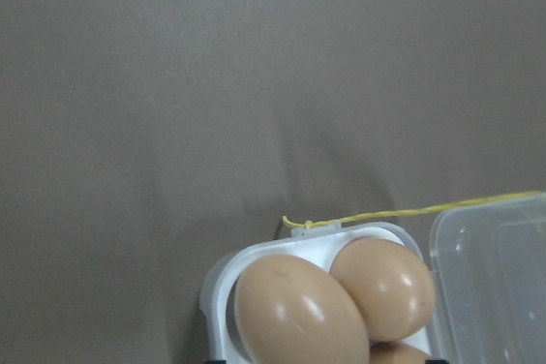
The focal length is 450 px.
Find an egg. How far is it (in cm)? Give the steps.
Location: (296, 318)
Opposite edges: (234, 309), (356, 309)
Span in the image = 356 − 234 = 122 px
Real span ≈ 4.6 cm
Distance = focal length × real span / span in the image = 450 × 4.6 / 122 = 17.0 cm
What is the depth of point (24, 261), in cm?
18.2
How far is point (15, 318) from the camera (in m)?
0.176
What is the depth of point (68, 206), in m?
0.193
